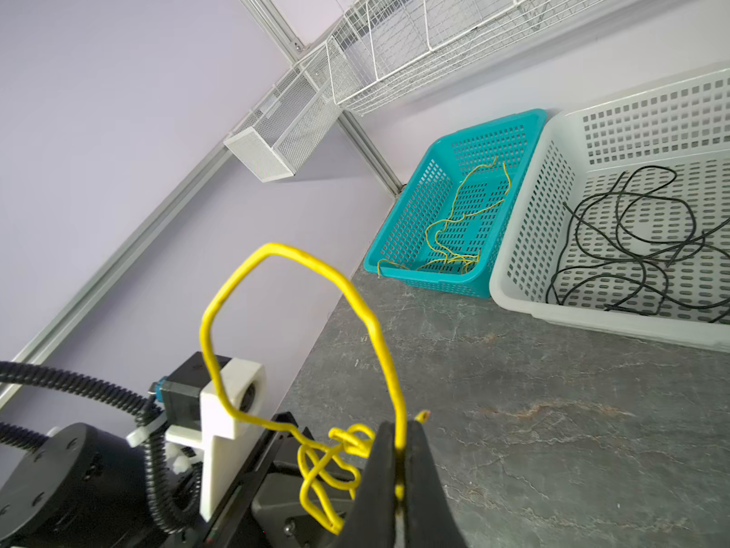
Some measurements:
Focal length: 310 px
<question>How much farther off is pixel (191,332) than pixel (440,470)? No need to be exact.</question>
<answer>24 centimeters.</answer>
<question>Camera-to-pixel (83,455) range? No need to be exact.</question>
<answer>21 centimeters.</answer>
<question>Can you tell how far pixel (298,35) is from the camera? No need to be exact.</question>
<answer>70 centimeters.</answer>
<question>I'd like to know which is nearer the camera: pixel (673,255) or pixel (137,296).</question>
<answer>Pixel (673,255).</answer>
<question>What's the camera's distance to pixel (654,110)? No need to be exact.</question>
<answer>38 centimeters.</answer>
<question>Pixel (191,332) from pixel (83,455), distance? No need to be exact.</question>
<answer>47 centimeters.</answer>
